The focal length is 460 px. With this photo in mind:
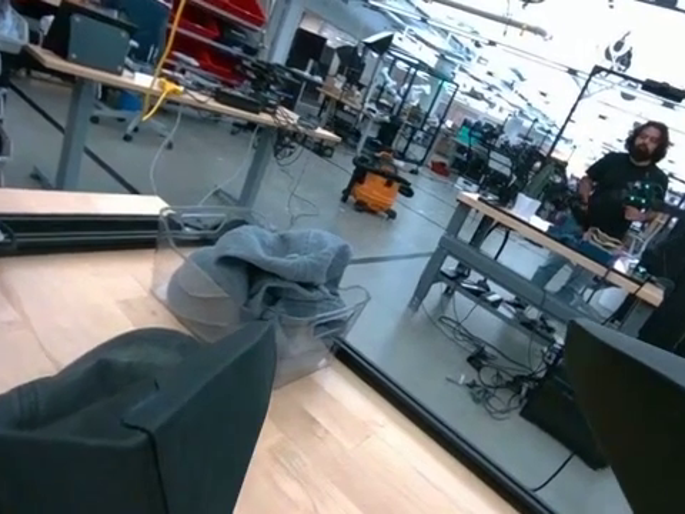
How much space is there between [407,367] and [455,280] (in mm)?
850

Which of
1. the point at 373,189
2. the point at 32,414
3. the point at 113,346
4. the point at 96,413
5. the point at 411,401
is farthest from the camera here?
the point at 373,189

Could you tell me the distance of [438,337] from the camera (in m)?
2.84

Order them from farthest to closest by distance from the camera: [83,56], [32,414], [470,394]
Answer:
[470,394] → [83,56] → [32,414]

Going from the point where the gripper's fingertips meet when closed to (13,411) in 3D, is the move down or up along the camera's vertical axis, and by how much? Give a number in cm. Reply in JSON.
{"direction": "down", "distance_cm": 9.3}

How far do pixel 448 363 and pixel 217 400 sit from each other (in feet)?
8.75

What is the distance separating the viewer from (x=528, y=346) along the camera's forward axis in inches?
119.76

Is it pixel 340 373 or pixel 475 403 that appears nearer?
pixel 340 373

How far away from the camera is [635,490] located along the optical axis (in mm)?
76

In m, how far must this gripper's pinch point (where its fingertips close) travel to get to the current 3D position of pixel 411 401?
0.49

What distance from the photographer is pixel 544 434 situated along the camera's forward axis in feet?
7.53

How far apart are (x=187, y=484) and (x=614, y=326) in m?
2.87

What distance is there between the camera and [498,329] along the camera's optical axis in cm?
315.9

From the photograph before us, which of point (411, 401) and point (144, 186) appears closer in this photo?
point (411, 401)

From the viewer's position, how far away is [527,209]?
270.4 centimetres

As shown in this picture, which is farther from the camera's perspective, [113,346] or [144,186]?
[144,186]

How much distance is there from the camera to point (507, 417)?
2.31m

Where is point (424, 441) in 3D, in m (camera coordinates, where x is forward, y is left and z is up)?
(0.532, -0.098, -0.220)

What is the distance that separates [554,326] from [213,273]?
2.83 metres

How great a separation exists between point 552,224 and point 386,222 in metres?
2.11

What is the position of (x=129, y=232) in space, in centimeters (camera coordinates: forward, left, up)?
(67.6, 30.7, 3.6)

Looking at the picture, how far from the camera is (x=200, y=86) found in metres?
2.66

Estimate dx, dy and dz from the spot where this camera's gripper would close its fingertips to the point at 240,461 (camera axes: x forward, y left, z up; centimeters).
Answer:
(-2.2, 3.7, -2.0)

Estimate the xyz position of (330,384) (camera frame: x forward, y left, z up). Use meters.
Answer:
(0.566, 0.014, -0.158)

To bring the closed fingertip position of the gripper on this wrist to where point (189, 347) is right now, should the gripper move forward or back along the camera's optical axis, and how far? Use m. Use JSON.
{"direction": "forward", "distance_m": 0.358}

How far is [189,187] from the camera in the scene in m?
3.27
